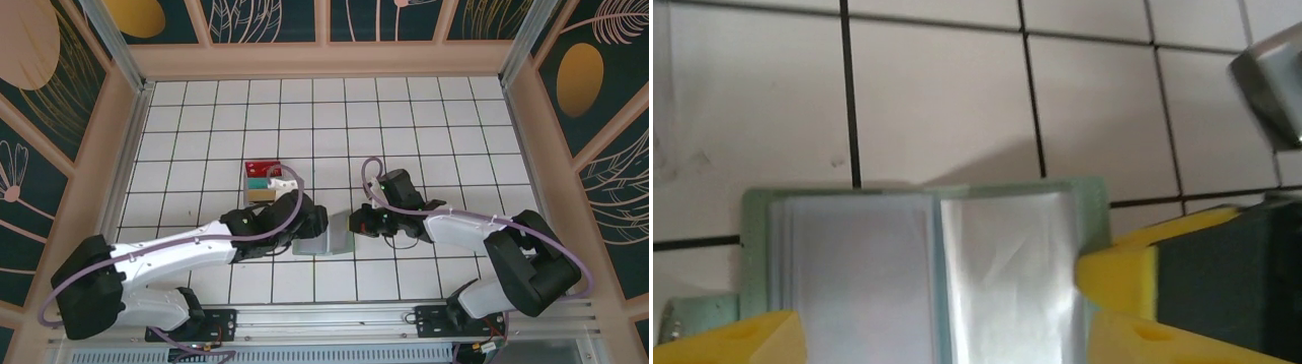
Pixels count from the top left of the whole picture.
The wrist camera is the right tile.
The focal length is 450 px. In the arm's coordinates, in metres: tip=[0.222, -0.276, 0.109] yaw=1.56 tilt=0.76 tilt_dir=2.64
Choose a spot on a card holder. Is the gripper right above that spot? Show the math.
Card holder: at (931, 313)
Going straight down, the gripper lands at: (849, 296)
Gap right in the picture ≈ 0.035 m
Gap up in the picture ≈ -0.008 m
Picture right, in the arm's axes = (cos(yaw), sin(yaw)) = (cos(1.56), sin(1.56)) = (0.011, 1.000)
Picture up, in the arm's axes = (-sin(yaw), cos(yaw)) = (-1.000, 0.011)
Move = gap right * picture right + gap up * picture up = 0.035 * (0.011, 1.000) + (-0.008) * (-1.000, 0.011) = (0.008, 0.035) m
Target = tip + move = (0.222, -0.276) + (0.008, 0.035) = (0.230, -0.241) m
Length of the move = sqrt(0.008^2 + 0.035^2) = 0.036 m
Lined up (within 0.02 m)? 0.036 >= 0.02, so no
